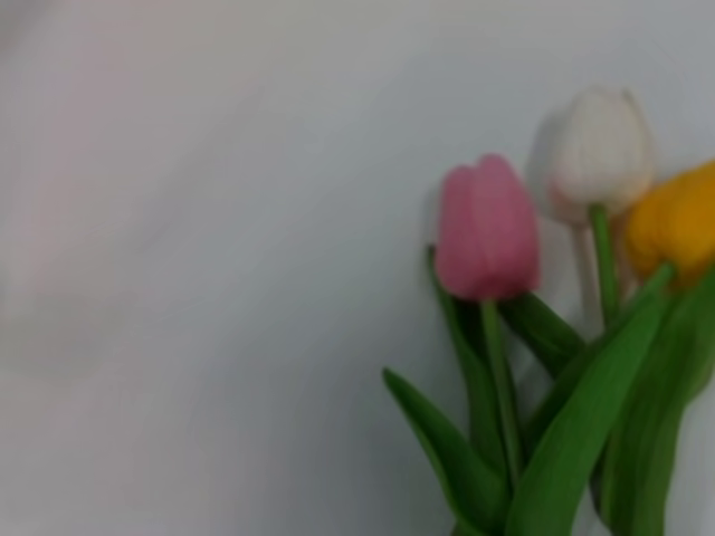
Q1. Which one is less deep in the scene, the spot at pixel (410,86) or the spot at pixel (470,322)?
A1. In the comparison between the spot at pixel (410,86) and the spot at pixel (470,322), the closer to the camera is the spot at pixel (470,322).

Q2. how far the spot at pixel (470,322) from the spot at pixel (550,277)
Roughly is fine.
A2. The Euclidean distance from the spot at pixel (470,322) to the spot at pixel (550,277) measures 42 mm.

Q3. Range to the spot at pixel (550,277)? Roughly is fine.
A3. The spot at pixel (550,277) lies at roughly 280 mm from the camera.

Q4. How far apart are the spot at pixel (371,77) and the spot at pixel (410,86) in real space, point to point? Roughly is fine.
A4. The vector from the spot at pixel (371,77) to the spot at pixel (410,86) has a length of 18 mm.

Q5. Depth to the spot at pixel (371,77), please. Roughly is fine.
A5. The spot at pixel (371,77) is at a depth of 309 mm.

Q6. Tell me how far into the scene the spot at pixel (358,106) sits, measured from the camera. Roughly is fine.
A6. From the viewpoint of this photo, the spot at pixel (358,106) is 306 mm away.

